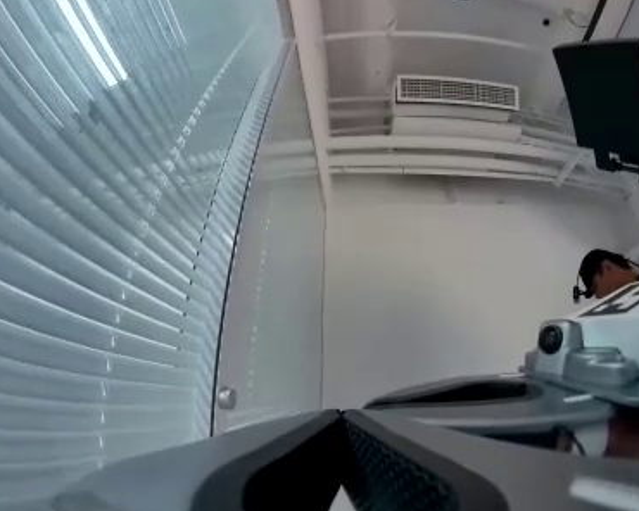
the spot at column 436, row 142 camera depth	1.45 m.
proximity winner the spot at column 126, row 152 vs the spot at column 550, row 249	The spot at column 126, row 152.
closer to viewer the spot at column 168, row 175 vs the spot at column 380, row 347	The spot at column 168, row 175.
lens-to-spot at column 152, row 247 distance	0.24 m.
